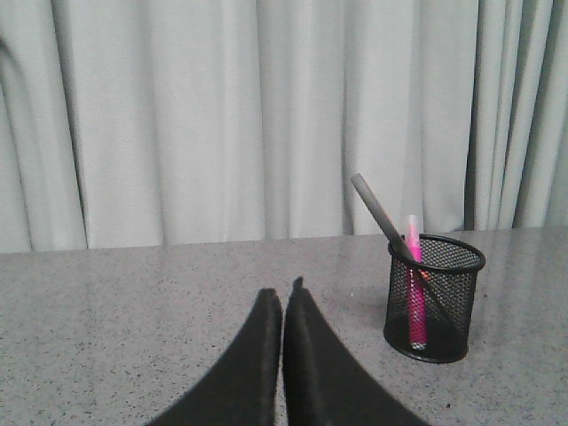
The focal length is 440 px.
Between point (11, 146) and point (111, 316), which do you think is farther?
point (11, 146)

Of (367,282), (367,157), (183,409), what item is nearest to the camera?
(183,409)

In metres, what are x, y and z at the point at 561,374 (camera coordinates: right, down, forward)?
(0.251, 0.162, 0.399)

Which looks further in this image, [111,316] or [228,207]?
[228,207]

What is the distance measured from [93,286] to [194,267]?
125 mm

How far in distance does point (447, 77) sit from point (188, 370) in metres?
0.62

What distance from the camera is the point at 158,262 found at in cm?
60.1

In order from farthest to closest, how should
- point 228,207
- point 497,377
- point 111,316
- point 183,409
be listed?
1. point 228,207
2. point 111,316
3. point 497,377
4. point 183,409

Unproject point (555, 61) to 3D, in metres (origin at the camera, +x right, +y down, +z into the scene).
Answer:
(0.475, -0.235, 0.775)

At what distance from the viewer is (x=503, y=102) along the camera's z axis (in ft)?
2.51

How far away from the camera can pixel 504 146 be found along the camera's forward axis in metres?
0.80

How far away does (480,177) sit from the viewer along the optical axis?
80.1 centimetres

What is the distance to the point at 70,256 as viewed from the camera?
0.61 m

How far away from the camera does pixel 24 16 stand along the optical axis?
0.53m

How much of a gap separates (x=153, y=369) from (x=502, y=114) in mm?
694

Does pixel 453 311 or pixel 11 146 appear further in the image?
pixel 11 146

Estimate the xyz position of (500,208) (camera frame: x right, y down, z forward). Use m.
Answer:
(0.411, 0.024, 0.838)

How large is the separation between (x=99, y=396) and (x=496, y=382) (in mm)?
334

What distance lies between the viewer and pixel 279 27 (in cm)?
64.0

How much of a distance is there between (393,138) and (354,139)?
6.2 centimetres

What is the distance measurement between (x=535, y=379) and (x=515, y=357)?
3.2 centimetres

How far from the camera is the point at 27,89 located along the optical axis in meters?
0.56

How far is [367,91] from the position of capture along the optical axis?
686 mm
